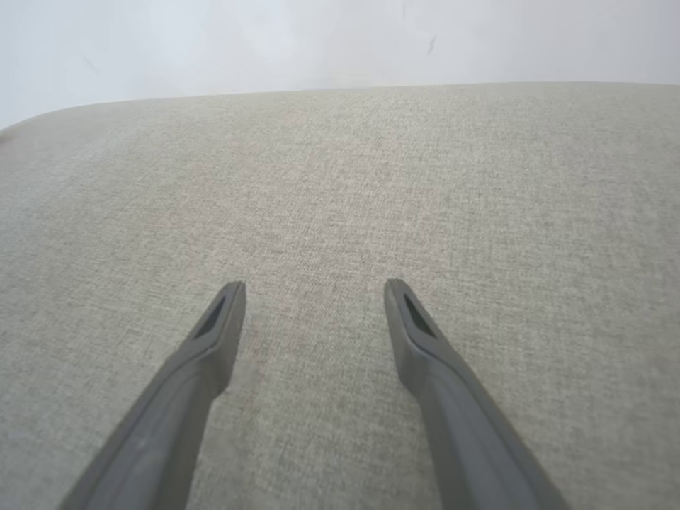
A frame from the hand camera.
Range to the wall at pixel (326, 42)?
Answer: 18.4 inches
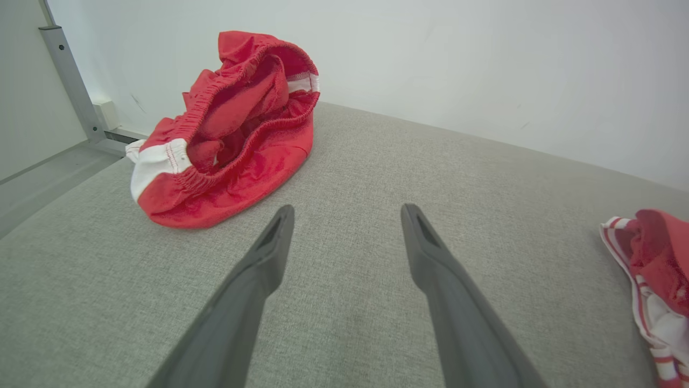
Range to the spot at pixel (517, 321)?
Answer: 7.0 inches
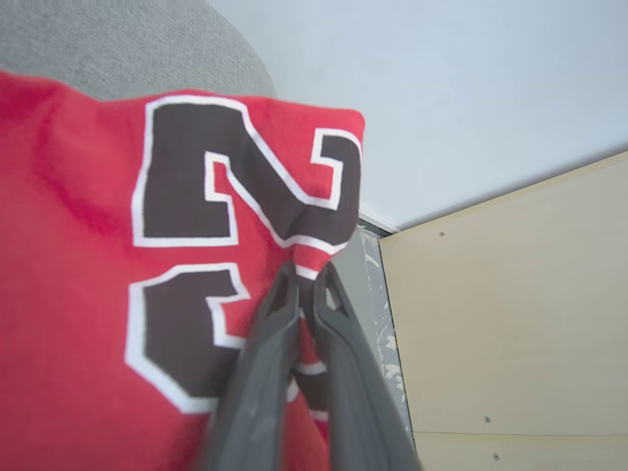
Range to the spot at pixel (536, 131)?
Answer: 24.0 inches
